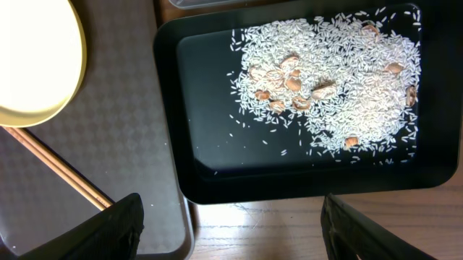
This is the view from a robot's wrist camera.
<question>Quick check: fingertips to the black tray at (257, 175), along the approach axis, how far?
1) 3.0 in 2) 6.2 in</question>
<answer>2)</answer>
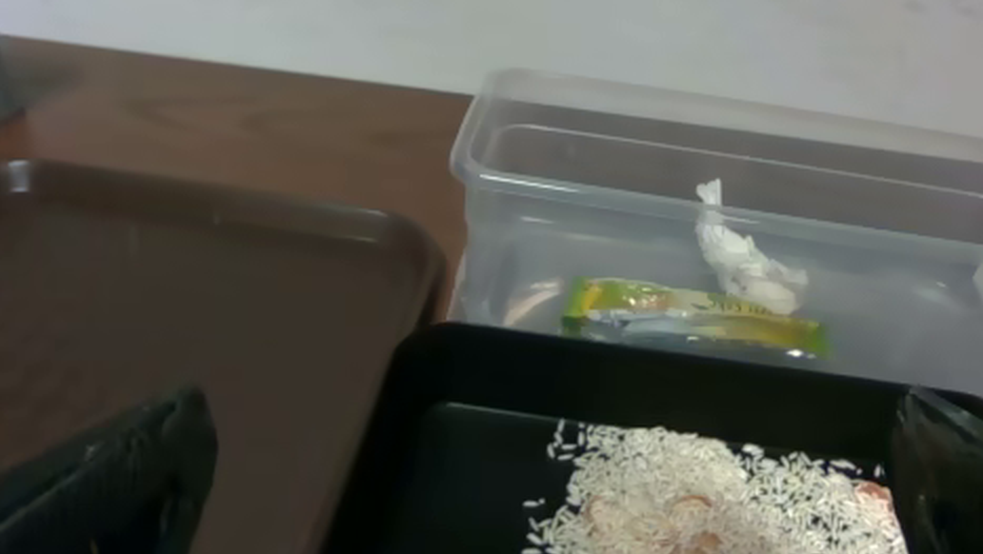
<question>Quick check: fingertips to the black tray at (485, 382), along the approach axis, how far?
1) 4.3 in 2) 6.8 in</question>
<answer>2)</answer>
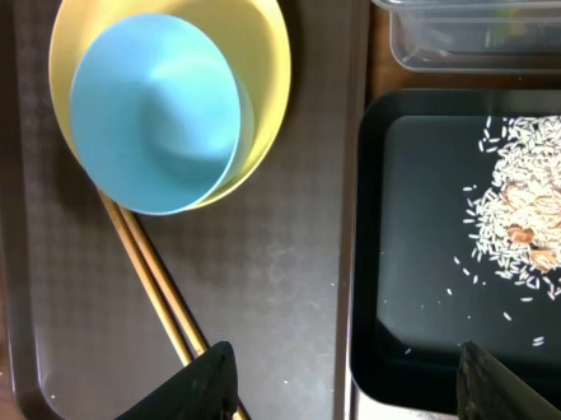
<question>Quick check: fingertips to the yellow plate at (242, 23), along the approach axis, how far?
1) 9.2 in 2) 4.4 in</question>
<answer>1)</answer>
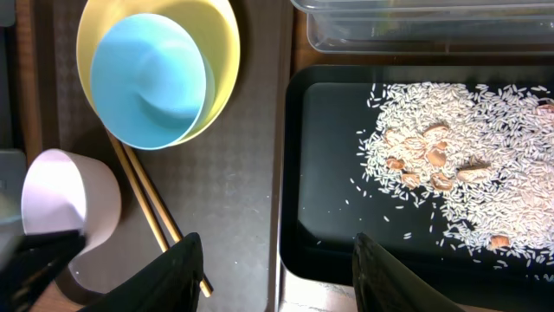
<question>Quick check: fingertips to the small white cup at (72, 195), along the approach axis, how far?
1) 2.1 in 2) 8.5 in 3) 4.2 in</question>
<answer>2)</answer>
